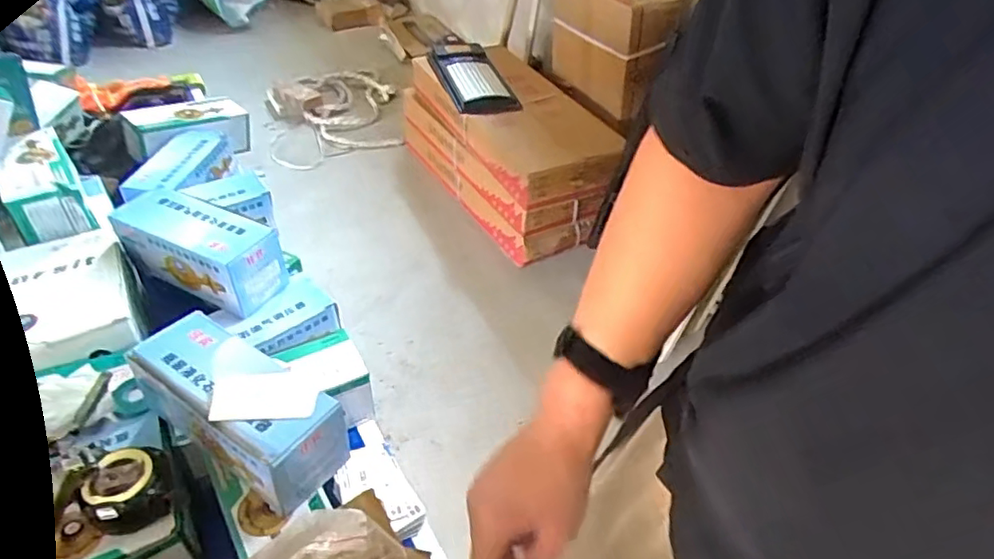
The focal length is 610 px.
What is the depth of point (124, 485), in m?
0.46
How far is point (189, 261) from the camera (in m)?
0.65
